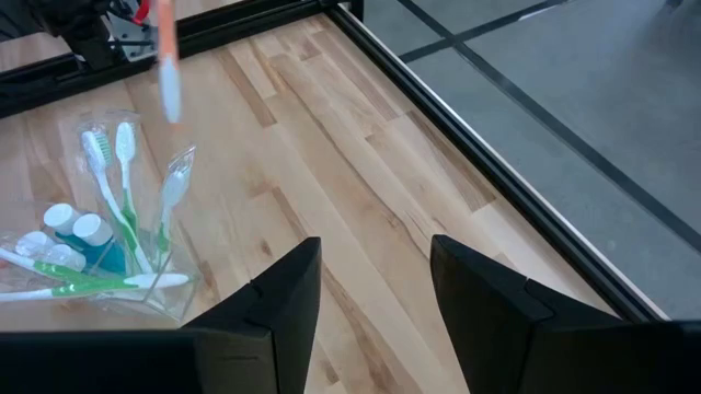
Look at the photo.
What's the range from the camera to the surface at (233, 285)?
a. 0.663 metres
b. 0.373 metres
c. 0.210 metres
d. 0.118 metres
b
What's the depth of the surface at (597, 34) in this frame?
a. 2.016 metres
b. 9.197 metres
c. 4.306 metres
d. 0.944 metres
a
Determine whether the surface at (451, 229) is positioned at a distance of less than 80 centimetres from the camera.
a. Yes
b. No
a
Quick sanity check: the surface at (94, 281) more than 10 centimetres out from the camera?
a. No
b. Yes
b
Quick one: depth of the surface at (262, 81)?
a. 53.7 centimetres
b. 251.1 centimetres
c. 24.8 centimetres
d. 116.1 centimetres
a
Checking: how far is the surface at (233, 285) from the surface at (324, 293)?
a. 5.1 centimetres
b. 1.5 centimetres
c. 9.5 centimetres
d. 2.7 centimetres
c
